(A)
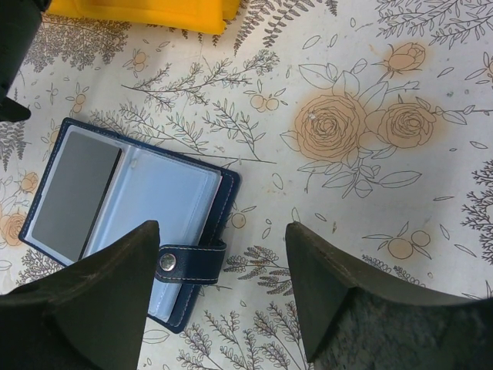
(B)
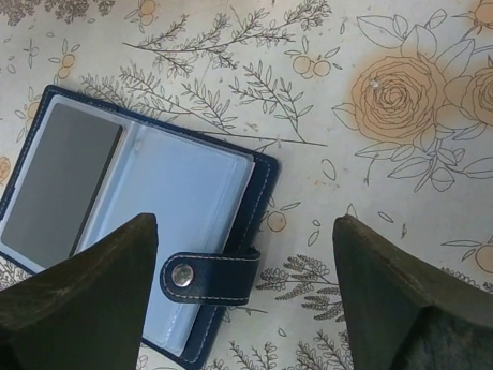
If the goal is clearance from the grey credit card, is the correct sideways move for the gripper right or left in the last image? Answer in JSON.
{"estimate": "right"}

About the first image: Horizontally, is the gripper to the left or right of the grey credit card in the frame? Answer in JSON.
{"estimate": "right"}

